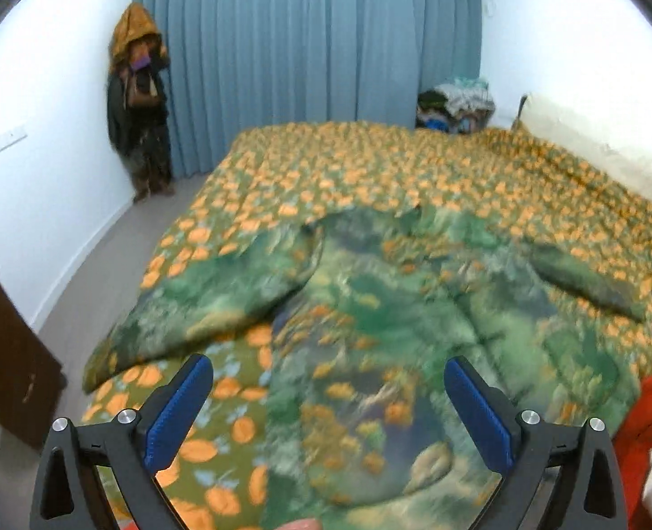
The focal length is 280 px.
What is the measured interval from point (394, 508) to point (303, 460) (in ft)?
0.303

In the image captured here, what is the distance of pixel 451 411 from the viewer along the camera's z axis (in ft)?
0.785

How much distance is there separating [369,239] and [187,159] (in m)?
2.460

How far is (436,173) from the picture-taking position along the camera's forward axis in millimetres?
945

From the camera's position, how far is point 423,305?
1.247ft

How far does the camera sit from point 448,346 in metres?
0.314

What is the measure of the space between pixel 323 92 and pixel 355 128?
90.3cm

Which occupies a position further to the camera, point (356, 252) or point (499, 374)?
point (356, 252)

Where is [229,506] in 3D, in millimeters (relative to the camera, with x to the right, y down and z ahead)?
(-86, 211, 164)

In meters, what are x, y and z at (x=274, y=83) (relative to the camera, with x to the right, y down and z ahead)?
(-0.437, -1.548, 1.970)

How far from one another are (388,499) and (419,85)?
9.238 ft

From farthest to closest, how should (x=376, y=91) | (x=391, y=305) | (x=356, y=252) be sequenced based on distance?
(x=376, y=91) > (x=356, y=252) > (x=391, y=305)

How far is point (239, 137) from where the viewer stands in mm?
1333

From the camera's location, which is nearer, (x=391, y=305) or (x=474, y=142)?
(x=391, y=305)

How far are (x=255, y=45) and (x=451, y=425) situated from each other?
2605 mm

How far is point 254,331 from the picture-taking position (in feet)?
1.232

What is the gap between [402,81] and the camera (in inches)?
78.49

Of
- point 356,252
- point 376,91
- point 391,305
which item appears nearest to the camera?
point 391,305

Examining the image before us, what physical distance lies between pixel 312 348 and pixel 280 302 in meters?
0.098

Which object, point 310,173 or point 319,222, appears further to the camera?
point 310,173

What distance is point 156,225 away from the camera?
1.698 meters

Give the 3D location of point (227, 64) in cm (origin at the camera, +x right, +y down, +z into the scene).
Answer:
(-83.5, -172.0, 179.9)

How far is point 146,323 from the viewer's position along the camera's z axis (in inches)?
13.61
